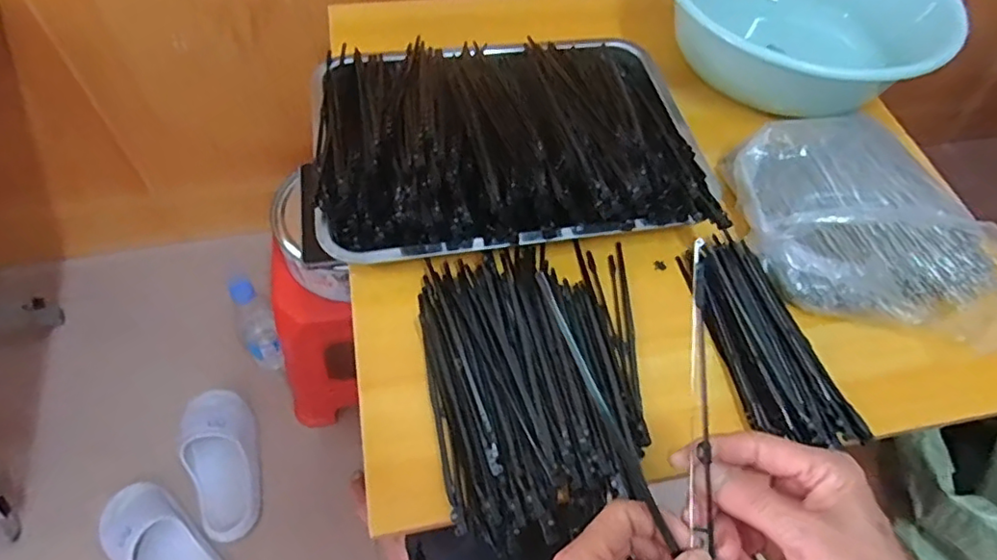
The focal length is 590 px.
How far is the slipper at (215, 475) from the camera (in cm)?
87.3
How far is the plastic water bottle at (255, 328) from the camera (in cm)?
89.6
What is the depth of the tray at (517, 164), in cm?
53.1
